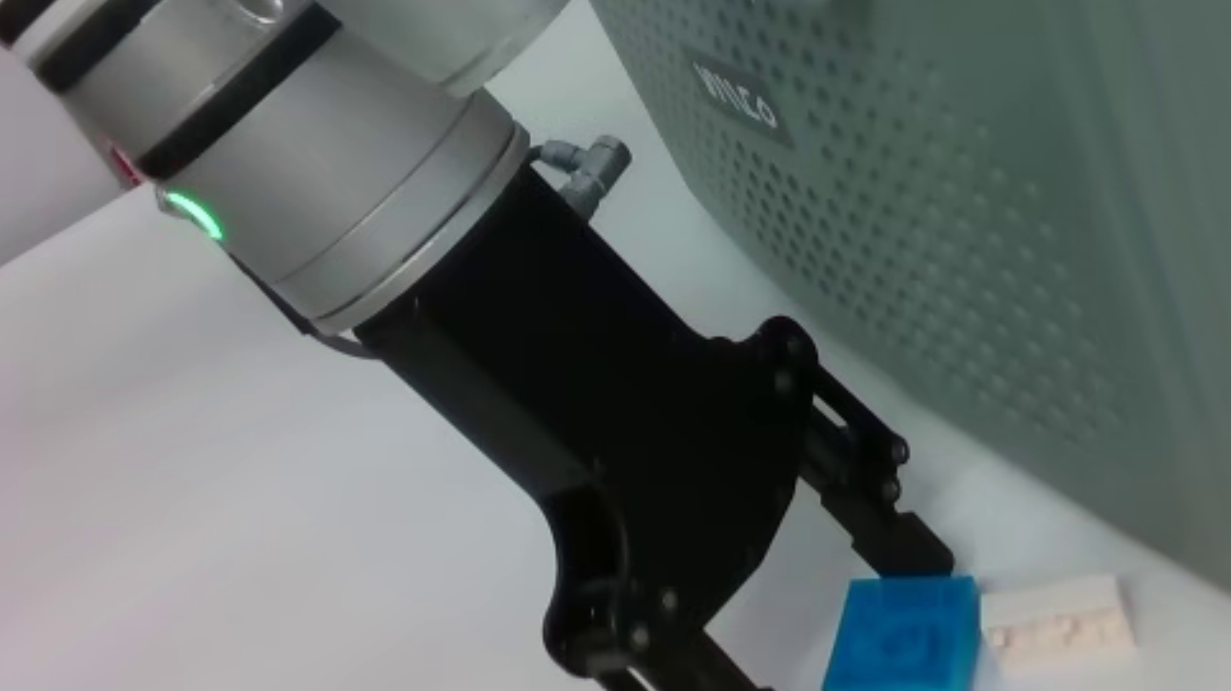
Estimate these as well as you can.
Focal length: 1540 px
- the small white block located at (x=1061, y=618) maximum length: 3.3 cm.
